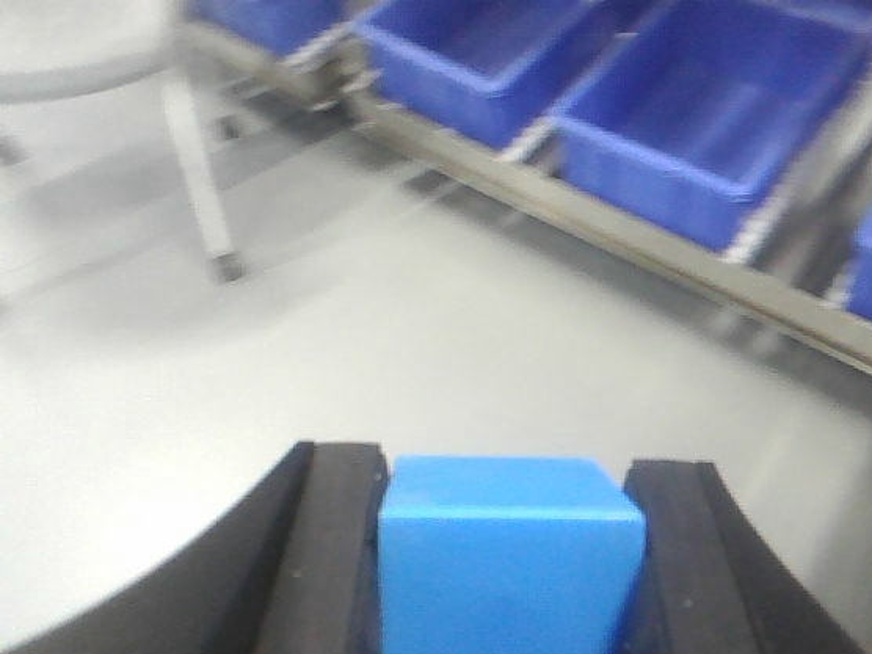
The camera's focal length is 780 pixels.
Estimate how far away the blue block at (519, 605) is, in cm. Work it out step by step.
Real size ~ 3.4 cm
Endpoints: (382, 603), (627, 607)
Size in the image = sqrt((627 - 382)**2 + (607 - 603)**2) = 245 px
Distance = focal length * real size / size in the image = 780 * 3.4 / 245 = 10.8 cm
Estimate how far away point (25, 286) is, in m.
1.45
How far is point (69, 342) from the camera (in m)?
1.36
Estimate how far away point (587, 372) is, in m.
1.35
